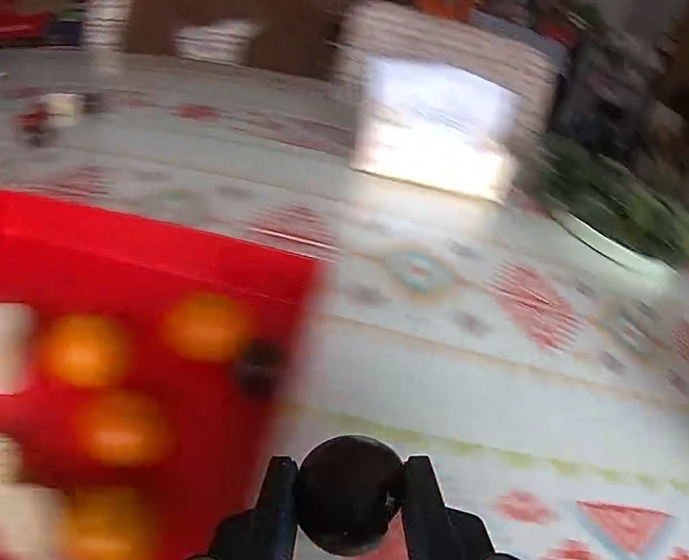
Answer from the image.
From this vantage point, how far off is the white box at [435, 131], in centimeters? I'd say 44 centimeters.
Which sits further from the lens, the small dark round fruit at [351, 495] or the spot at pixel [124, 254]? The spot at pixel [124, 254] is the farther one.
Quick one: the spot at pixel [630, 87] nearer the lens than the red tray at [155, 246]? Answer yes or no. No
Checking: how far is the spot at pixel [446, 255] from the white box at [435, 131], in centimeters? approx 13 centimeters
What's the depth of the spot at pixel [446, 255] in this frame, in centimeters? It's 38 centimeters away.
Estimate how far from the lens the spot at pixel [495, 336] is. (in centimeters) I'd say 32 centimeters.
